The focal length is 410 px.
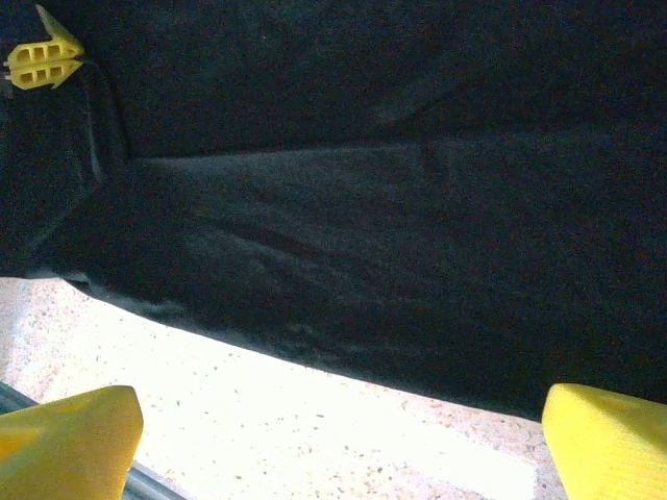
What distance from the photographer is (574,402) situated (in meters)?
0.082

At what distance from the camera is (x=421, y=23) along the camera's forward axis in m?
0.235

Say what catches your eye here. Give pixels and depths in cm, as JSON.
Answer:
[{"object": "hem", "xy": [334, 360], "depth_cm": 25.5}]

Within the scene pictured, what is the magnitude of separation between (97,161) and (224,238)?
0.488ft

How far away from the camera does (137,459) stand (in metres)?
0.333

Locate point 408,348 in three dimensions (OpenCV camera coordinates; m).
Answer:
(0.042, 0.054, 0.235)

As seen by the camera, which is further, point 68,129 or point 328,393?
point 68,129

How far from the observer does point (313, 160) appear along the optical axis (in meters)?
0.264

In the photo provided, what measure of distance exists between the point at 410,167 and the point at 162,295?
0.212m

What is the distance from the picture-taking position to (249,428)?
11.24 inches

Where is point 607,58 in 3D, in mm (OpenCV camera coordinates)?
(133, -95, 197)

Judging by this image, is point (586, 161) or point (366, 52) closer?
point (586, 161)

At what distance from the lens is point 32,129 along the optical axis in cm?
38.9

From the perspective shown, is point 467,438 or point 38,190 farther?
point 38,190

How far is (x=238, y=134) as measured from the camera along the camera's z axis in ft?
0.950

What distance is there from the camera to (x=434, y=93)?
23.2 centimetres

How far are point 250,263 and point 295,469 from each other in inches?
5.55

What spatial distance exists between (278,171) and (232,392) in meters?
0.160
